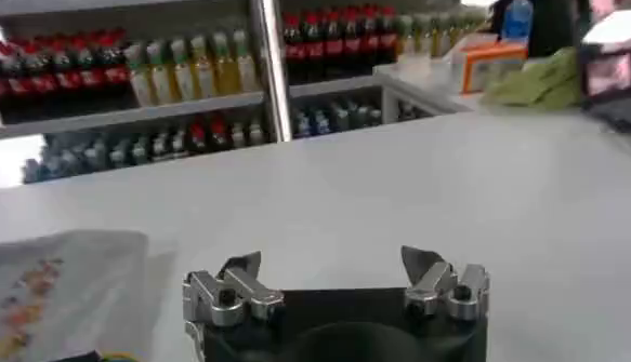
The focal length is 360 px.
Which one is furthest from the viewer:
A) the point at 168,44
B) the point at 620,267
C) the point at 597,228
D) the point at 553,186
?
the point at 168,44

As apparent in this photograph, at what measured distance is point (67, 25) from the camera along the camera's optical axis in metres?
1.391

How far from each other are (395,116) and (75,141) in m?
1.252

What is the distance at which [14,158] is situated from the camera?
1373mm

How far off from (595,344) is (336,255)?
0.201 m

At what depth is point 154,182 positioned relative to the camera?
0.523 m

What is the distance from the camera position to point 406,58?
1.105 meters

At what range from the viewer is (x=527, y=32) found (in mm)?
889

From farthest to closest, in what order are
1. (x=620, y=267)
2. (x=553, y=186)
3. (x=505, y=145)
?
(x=505, y=145) → (x=553, y=186) → (x=620, y=267)

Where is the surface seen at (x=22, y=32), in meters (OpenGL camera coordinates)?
(-1.115, 0.563, -1.382)

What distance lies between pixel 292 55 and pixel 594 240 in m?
1.155

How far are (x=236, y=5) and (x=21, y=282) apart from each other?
1443mm

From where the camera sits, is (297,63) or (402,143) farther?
(297,63)

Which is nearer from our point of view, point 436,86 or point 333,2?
point 436,86

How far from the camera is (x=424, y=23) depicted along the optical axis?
135.0 centimetres

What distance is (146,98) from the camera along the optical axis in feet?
4.111

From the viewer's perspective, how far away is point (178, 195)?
48.0cm

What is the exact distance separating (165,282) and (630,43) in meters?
0.837

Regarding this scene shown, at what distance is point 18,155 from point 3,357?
4.789 feet

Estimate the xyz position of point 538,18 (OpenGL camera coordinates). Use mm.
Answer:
(688, 500, -1079)

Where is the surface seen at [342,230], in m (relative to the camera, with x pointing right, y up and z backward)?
(0.028, -0.052, -0.373)

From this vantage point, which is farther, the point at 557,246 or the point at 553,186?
the point at 553,186

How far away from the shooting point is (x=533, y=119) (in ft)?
2.023
